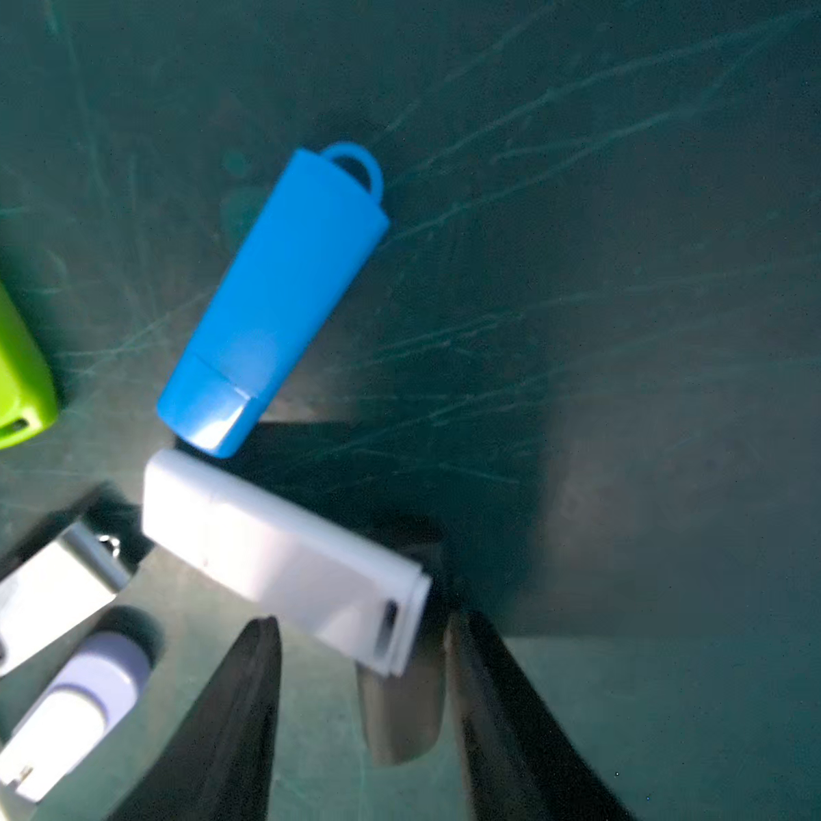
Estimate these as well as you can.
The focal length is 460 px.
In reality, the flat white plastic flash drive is 0.02 m wide.
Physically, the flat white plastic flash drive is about 0.06 m in length.
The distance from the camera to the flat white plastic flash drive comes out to 0.09 m.
